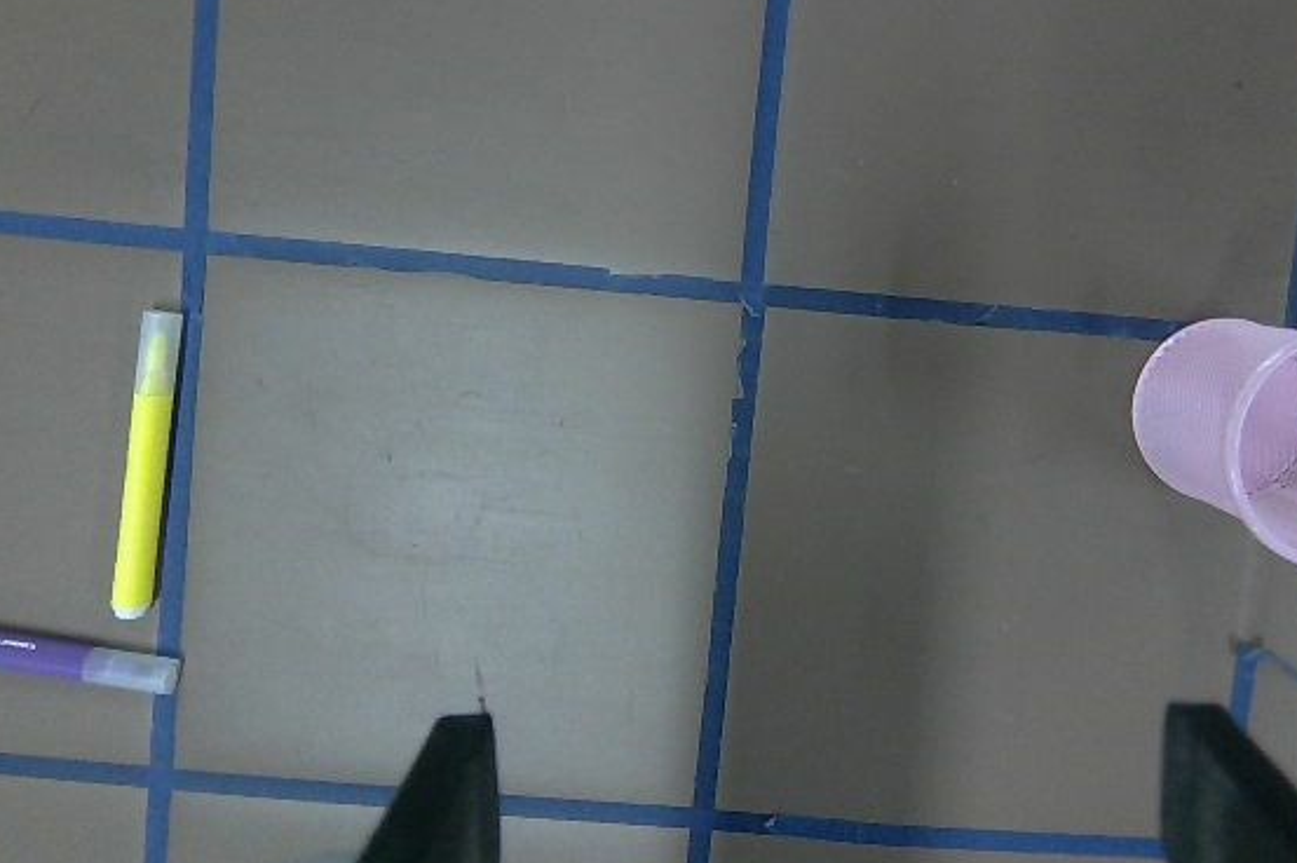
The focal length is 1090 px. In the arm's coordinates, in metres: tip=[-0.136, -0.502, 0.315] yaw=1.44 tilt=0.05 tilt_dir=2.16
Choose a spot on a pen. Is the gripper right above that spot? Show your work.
Pen: pixel (151, 425)
Going straight down, the gripper lands at: (739, 420)
Offset right in the picture: about -0.251 m
Offset up in the picture: about 0.003 m
Picture right, in the arm's axes = (cos(yaw), sin(yaw)) = (cos(1.44), sin(1.44)) = (0.130, 0.991)
Picture up, in the arm's axes = (-sin(yaw), cos(yaw)) = (-0.991, 0.130)
Move = offset right * picture right + offset up * picture up = -0.251 * (0.130, 0.991) + 0.003 * (-0.991, 0.130) = (-0.036, -0.248) m
Goal = tip + move = (-0.136, -0.502) + (-0.036, -0.248) = (-0.172, -0.750) m
Length of the move = sqrt((-0.036)^2 + (-0.248)^2) = 0.251 m
Lined up (within 0.02 m)? 0.251 >= 0.02, so no
